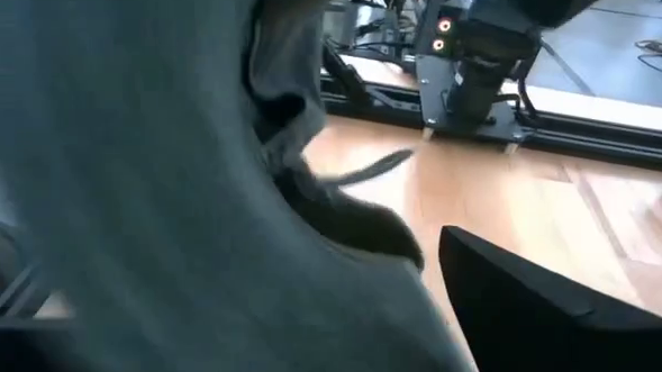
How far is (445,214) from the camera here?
37.9cm

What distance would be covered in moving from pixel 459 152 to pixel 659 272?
0.742 ft

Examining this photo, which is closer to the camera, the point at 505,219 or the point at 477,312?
the point at 477,312

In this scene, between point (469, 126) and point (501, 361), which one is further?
point (469, 126)

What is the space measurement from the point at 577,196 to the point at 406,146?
20.5cm

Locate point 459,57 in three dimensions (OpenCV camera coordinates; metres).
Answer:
(0.154, -0.154, 0.440)

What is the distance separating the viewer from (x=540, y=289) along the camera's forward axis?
6.7 centimetres

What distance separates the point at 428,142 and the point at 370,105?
0.296ft

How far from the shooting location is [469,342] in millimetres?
89

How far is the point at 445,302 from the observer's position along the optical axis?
30.4 centimetres

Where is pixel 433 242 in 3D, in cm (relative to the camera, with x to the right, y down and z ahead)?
(9.7, 5.4, 34.9)

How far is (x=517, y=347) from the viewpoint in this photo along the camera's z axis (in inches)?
2.72

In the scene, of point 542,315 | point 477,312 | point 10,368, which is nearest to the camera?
point 10,368

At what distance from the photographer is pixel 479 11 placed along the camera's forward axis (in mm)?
392

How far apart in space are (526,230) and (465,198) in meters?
0.067

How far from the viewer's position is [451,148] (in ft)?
1.533

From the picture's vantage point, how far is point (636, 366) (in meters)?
0.045

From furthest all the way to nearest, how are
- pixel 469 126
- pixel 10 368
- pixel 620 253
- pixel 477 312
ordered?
1. pixel 469 126
2. pixel 620 253
3. pixel 477 312
4. pixel 10 368

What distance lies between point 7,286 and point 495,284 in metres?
0.332

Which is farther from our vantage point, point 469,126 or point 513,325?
point 469,126

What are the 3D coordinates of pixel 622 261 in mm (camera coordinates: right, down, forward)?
(286, 74, 364)

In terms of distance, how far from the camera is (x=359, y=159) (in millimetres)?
427

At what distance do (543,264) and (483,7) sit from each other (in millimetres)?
271
